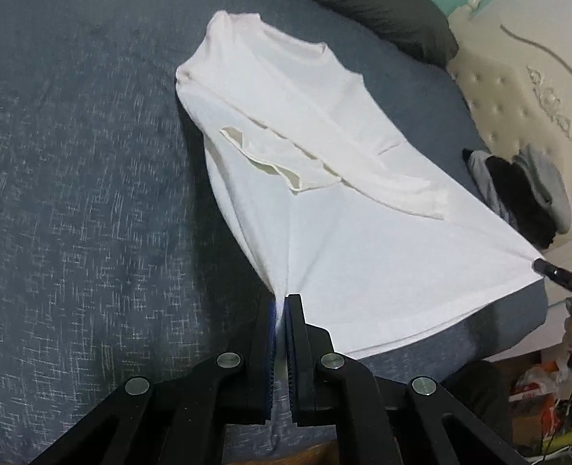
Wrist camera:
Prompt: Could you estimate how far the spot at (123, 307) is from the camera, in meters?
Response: Roughly 0.231 m.

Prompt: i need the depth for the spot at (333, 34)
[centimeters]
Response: Roughly 74.7 cm.

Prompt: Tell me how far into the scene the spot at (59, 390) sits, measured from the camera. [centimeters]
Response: Roughly 16.8 cm.

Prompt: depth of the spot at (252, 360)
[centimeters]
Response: Roughly 8.3 cm.

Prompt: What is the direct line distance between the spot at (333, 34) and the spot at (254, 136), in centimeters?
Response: Roughly 61.6 cm.

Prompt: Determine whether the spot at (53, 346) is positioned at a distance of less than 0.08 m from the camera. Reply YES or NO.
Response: NO.

